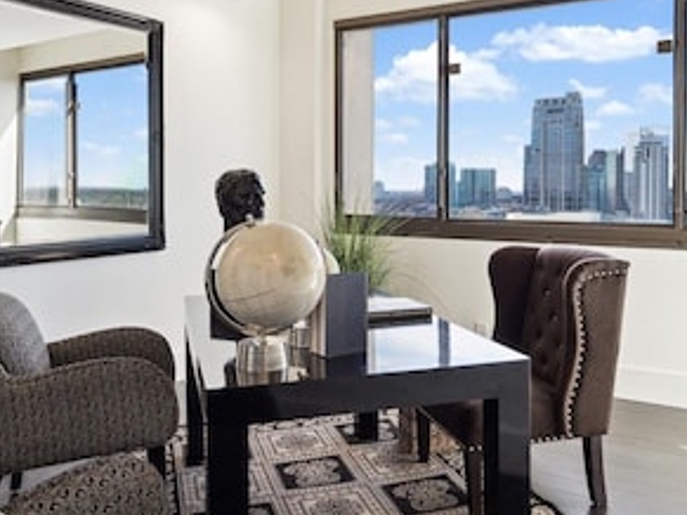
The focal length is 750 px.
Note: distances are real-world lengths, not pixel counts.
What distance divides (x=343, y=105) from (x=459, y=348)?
3.36m

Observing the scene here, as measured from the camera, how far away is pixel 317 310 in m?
2.27

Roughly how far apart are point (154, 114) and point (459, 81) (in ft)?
6.32

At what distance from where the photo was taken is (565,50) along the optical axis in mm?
4318

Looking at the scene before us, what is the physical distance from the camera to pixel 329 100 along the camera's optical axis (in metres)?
5.29

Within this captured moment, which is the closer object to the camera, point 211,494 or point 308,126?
point 211,494

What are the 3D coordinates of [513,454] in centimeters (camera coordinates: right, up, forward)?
(47, -54, 208)

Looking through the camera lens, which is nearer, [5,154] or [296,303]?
[296,303]

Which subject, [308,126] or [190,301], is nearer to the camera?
[190,301]

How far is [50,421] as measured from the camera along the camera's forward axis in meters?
2.50

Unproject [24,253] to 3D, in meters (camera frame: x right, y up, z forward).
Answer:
(-1.56, 0.03, 3.76)

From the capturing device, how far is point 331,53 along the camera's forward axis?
207 inches

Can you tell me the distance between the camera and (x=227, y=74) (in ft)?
16.3

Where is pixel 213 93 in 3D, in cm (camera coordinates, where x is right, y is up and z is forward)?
(-84, 108, 486)

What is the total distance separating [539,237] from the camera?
4481 mm

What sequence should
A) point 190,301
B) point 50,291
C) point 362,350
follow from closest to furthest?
1. point 362,350
2. point 190,301
3. point 50,291

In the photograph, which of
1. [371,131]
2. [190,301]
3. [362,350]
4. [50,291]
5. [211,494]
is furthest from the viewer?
[371,131]

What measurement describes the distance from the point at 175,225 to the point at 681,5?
3.15 meters

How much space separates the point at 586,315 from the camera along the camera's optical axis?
263 centimetres

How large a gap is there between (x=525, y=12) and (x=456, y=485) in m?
2.87

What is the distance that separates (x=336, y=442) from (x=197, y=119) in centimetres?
231

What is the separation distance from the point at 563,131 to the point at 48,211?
114 inches

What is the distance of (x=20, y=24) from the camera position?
12.2 ft
